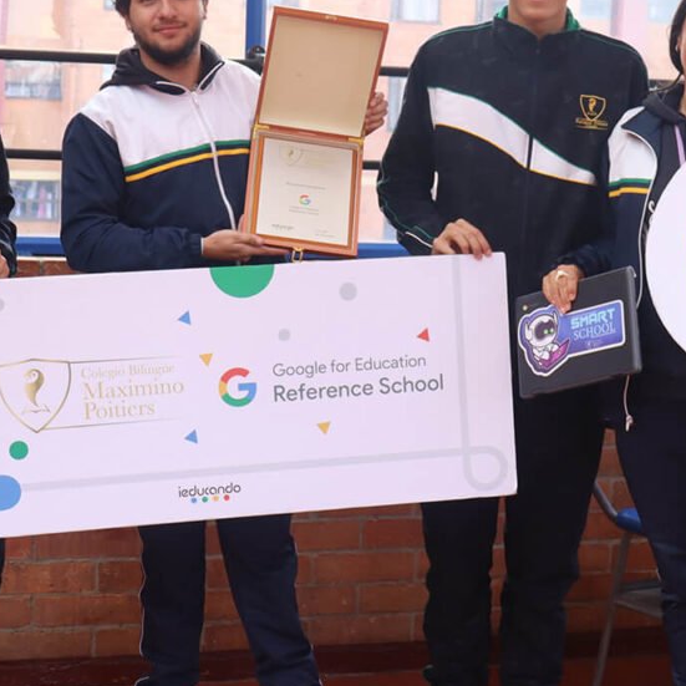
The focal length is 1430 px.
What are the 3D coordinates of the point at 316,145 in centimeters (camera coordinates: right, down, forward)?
(-6, -45, 320)

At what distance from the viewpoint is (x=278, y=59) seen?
10.3 feet

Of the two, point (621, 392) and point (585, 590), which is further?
point (585, 590)

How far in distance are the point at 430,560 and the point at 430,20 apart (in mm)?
1659

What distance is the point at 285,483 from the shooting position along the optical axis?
131 inches

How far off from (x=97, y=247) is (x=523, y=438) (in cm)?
112

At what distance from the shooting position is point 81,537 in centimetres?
405

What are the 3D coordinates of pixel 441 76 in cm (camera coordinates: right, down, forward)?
(24, -65, 344)

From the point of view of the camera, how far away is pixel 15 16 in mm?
4067

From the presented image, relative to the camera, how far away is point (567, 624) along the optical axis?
168 inches

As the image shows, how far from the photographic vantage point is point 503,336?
3.40 metres

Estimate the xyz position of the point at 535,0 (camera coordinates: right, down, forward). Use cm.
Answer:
(45, -80, 331)

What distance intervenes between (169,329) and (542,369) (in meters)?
0.85

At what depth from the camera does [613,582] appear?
4.23 m

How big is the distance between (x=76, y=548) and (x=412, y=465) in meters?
1.17

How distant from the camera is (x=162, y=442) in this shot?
329 centimetres

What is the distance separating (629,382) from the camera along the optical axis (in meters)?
3.28

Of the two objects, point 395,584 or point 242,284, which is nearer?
point 242,284

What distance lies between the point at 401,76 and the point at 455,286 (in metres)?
1.22

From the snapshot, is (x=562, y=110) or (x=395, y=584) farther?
(x=395, y=584)

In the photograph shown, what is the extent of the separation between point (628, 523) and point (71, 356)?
166 centimetres
